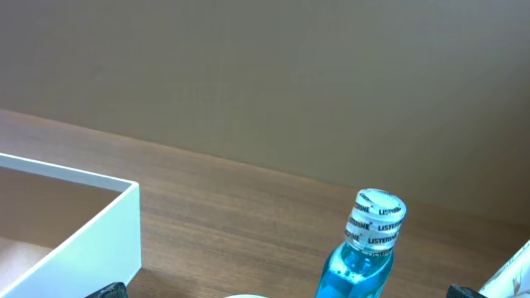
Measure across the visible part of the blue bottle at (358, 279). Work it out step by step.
Physical size ≈ 4.0 cm
Opposite edges: (325, 266), (380, 289)
Size in pixels = sqrt((380 - 325)^2 + (289 - 266)^2) = 60 px
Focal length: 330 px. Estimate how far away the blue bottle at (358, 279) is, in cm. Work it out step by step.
Depth = focal length * physical size / size in pixels = 330 * 4.0 / 60 = 22.0 cm
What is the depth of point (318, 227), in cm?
48.6
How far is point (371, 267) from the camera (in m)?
0.202
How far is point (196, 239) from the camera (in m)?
0.407
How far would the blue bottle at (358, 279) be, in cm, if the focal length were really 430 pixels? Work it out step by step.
Depth = focal length * physical size / size in pixels = 430 * 4.0 / 60 = 28.7 cm
